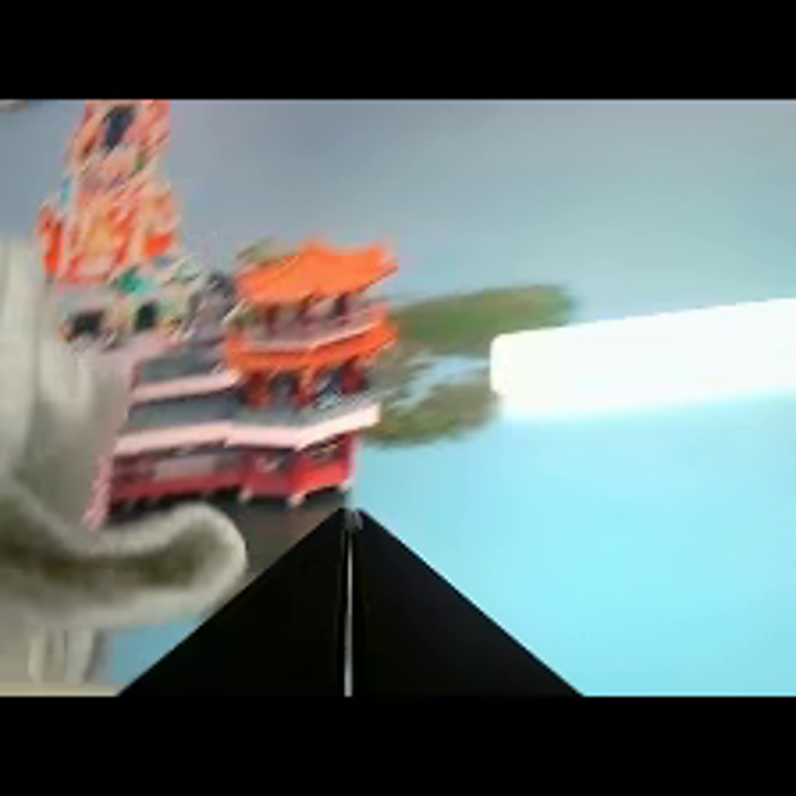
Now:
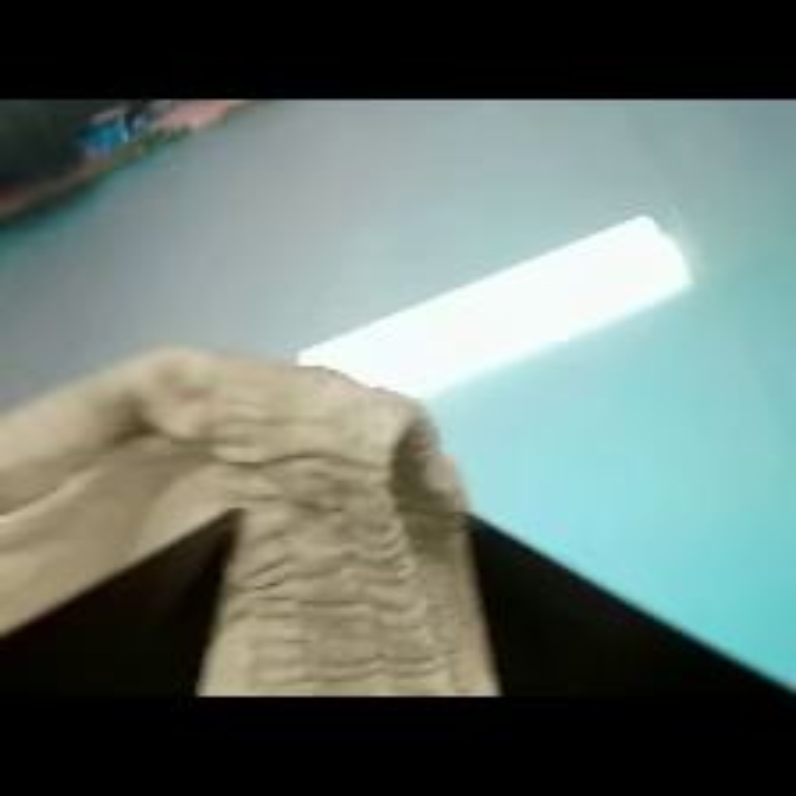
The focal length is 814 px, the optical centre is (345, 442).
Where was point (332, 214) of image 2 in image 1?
out of view
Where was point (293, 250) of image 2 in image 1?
out of view
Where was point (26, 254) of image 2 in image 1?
out of view
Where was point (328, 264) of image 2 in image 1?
out of view
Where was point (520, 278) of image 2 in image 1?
out of view
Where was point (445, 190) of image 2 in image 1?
out of view
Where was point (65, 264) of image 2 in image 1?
out of view
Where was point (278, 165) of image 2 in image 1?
out of view
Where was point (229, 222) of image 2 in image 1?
out of view
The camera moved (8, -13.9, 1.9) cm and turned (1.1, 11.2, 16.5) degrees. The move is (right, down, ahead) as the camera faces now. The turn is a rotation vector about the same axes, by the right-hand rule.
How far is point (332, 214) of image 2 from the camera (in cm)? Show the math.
In image 1: out of view, so can't triangulate
Estimated depth ≈ 39.3 cm
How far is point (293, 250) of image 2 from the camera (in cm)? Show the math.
In image 1: out of view, so can't triangulate
Estimated depth ≈ 39.1 cm
